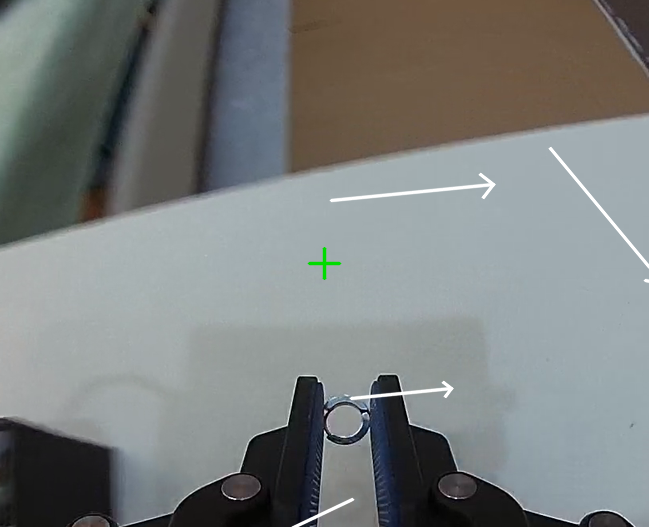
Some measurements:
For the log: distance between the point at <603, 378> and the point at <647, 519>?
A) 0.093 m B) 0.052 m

B)

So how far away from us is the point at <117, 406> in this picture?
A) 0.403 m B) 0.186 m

B)

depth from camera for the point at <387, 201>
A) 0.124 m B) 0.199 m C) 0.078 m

B)

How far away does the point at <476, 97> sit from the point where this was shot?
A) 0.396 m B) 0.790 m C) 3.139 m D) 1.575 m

B)

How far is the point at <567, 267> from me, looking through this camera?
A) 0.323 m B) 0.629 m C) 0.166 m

C)

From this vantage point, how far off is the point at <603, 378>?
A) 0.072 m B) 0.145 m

B)

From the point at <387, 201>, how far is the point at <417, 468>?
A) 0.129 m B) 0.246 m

A)

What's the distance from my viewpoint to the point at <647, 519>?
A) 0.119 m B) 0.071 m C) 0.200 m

A)

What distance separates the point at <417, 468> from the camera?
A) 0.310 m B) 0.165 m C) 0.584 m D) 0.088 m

D)

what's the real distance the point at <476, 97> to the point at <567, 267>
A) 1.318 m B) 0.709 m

B)

